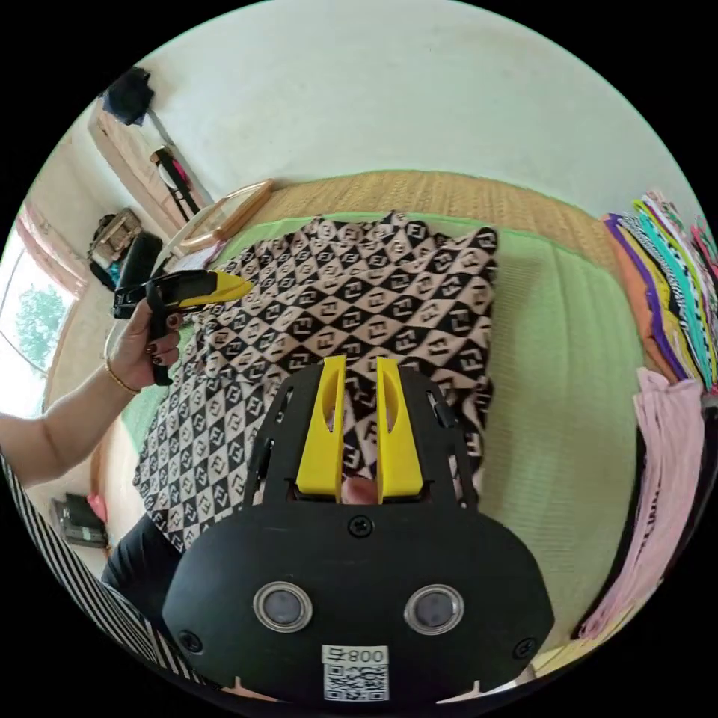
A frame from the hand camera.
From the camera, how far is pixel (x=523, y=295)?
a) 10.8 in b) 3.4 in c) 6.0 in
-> a
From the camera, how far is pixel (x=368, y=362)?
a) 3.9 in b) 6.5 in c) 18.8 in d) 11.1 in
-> d
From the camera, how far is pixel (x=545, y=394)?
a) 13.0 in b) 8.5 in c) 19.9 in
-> b
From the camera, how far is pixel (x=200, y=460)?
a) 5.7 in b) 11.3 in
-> b
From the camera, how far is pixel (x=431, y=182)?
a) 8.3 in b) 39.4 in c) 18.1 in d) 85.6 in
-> c
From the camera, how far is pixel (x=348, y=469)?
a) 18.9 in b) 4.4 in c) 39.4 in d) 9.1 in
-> d
